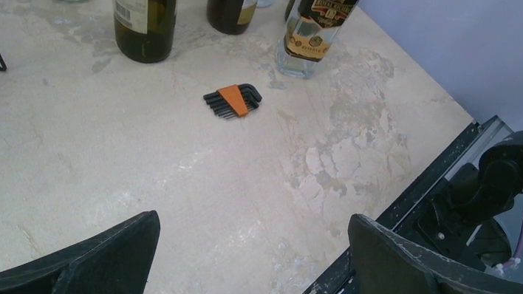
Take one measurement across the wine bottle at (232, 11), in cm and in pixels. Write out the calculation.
Real size ~ 7.4 cm
Edges: (207, 11), (253, 11)
Size in pixels = 253 - 207 = 46 px
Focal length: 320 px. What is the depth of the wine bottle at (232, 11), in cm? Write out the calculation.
Distance = focal length * real size / size in pixels = 320 * 7.4 / 46 = 51.5 cm
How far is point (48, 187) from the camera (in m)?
0.32
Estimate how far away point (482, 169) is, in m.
0.41
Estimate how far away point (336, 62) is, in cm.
57.7
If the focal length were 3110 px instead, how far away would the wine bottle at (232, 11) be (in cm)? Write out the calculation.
Distance = focal length * real size / size in pixels = 3110 * 7.4 / 46 = 500.3 cm
